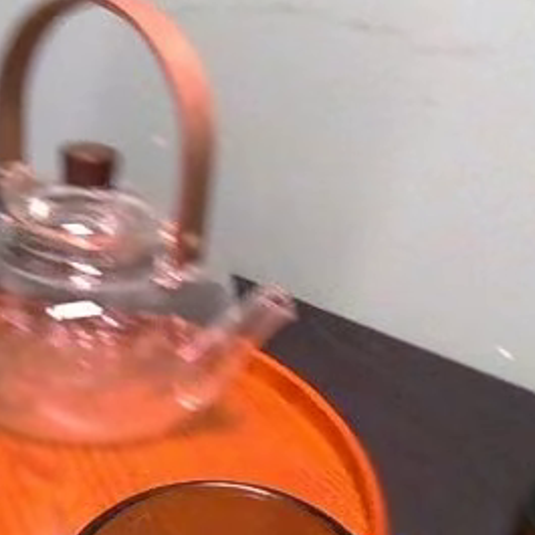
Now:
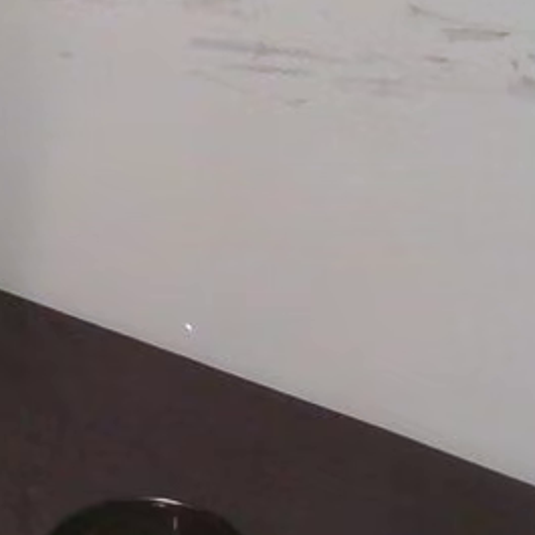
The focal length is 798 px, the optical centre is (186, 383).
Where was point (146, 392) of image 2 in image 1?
[478, 408]
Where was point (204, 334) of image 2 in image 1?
[525, 362]
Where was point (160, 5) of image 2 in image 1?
out of view
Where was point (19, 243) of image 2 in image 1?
[341, 267]
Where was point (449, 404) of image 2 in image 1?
out of view
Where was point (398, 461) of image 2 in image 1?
out of view
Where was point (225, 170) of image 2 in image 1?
out of view
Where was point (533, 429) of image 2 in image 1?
out of view
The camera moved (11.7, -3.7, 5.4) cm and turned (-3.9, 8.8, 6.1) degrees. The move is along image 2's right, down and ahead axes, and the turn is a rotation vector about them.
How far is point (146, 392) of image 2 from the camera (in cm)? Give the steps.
In image 1: (478, 408)
Lens distortion: small
With the camera's turn undone = (478, 408) rotated by (3.9, -8.8, -6.1) degrees = (344, 330)
Parallax in x = 344 - 146 = 198 px
Pixels from centre = 344 - 186 = 158 px
Depth = (focal length × move right - pixels from centre × move ahead) / parallax = (798 × 11.7 - 158 × 5.4) / 198 = (9336.6 - 853.2) / 198 = 8483.4 / 198 = 42.8 cm
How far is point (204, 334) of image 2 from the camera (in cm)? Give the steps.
In image 1: (525, 362)
Lens distortion: small
With the camera's turn undone = (525, 362) rotated by (3.9, -8.8, -6.1) degrees = (383, 282)
Parallax in x = 383 - 204 = 179 px
Pixels from centre = 383 - 186 = 197 px
Depth = (focal length × move right - pixels from centre × move ahead) / parallax = (798 × 11.7 - 197 × 5.4) / 179 = (9336.6 - 1063.8) / 179 = 8272.8 / 179 = 46.2 cm
